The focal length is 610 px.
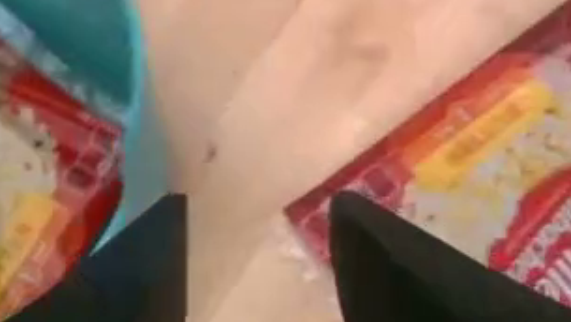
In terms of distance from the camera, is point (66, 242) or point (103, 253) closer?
point (103, 253)

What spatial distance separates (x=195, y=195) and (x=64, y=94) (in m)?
0.07

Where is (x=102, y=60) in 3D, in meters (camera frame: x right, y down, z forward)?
(-0.072, -0.039, 0.229)

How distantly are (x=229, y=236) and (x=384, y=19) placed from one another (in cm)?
11.6

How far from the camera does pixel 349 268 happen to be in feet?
0.31

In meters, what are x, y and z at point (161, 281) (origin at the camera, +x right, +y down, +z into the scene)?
(-0.016, 0.015, 0.076)

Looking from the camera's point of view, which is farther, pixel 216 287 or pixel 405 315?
pixel 216 287

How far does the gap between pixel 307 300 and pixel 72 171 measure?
0.364 feet

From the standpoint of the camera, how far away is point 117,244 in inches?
3.20

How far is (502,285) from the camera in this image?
0.07 m

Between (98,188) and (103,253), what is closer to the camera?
(103,253)

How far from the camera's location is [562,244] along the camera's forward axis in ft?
0.77

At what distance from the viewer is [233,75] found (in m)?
0.27

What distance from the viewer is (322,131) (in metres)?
0.26

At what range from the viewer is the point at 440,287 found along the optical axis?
0.07m

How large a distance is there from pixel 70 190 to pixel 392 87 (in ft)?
0.47

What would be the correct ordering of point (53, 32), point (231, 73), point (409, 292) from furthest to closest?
point (231, 73)
point (53, 32)
point (409, 292)

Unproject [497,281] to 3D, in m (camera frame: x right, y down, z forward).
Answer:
(0.024, 0.014, 0.075)

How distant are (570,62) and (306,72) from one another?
10.4 centimetres

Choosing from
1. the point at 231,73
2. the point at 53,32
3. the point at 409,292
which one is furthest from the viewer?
the point at 231,73

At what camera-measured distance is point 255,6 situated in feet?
0.90

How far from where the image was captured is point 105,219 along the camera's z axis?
24.7 centimetres

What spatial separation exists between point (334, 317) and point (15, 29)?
0.18 meters
